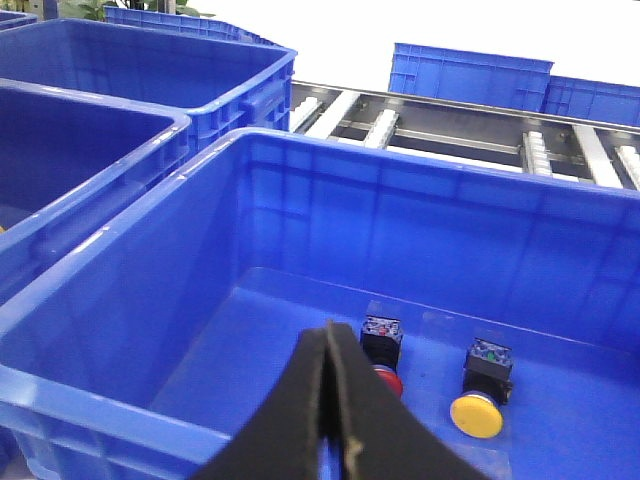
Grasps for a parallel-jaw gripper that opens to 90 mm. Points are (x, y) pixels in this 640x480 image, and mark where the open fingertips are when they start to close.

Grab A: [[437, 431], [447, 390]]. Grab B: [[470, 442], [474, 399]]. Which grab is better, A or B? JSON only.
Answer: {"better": "B", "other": "slips"}

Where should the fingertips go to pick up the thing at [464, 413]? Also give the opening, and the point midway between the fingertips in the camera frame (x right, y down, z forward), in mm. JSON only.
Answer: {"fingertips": [[430, 404], [521, 439]], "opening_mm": 68, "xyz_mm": [114, 146, 375]}

